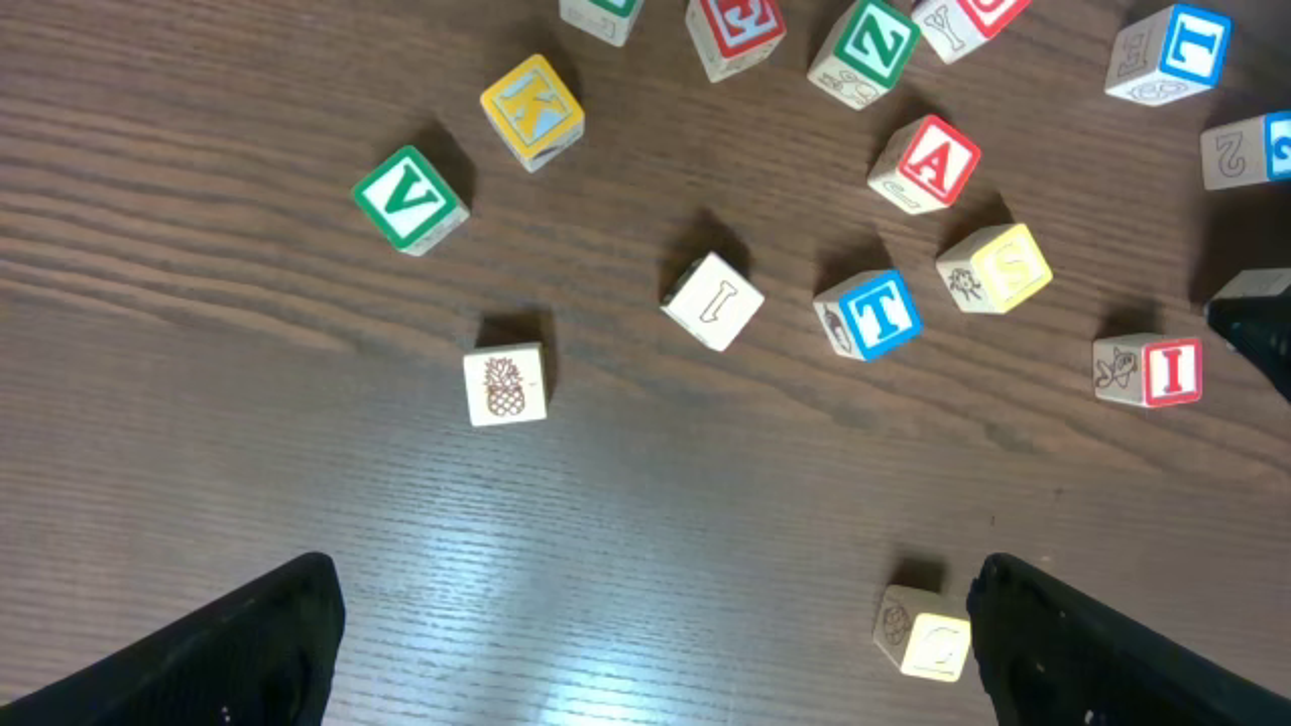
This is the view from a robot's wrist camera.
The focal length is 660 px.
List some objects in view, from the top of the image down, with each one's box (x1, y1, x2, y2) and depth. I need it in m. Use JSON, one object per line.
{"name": "wooden letter block", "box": [809, 0, 920, 111], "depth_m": 0.268}
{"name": "wooden letter block", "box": [1105, 4, 1233, 107], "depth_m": 0.284}
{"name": "wooden letter block", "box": [480, 54, 585, 173], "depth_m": 0.254}
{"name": "wooden letter block", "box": [867, 115, 980, 214], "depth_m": 0.276}
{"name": "wooden letter block", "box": [353, 145, 470, 256], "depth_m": 0.251}
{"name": "wooden letter block", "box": [936, 224, 1053, 315], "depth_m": 0.284}
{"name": "wooden letter block", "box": [662, 252, 765, 351], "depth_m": 0.270}
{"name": "wooden letter block", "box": [813, 270, 924, 361], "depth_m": 0.279}
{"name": "wooden letter block", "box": [1093, 333, 1202, 407], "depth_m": 0.298}
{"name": "wooden letter block", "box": [464, 343, 547, 428], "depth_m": 0.263}
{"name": "wooden letter block", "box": [873, 585, 972, 682], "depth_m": 0.297}

